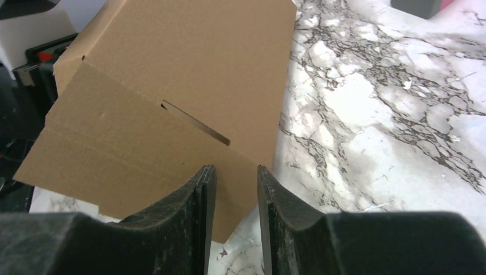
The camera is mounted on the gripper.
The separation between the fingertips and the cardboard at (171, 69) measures 6.8 cm.
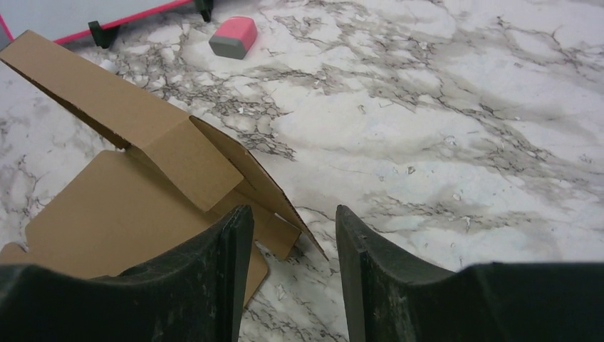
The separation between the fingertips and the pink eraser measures 28.0 cm.
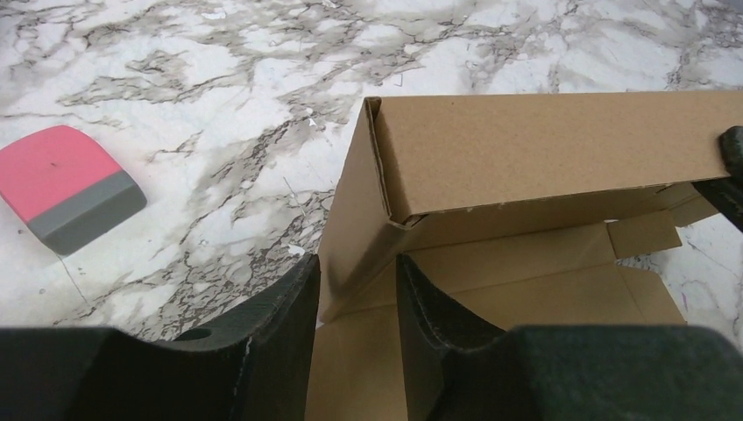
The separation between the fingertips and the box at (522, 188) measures 7.8 cm.
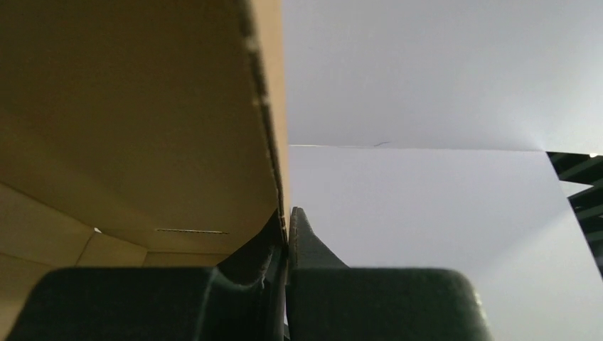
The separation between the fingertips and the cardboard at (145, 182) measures 7.1 cm.
